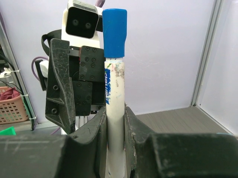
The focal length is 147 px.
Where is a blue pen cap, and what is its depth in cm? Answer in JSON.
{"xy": [114, 33], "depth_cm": 9.6}
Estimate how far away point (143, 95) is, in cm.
90.5
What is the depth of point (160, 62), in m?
0.825
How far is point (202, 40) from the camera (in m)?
0.811
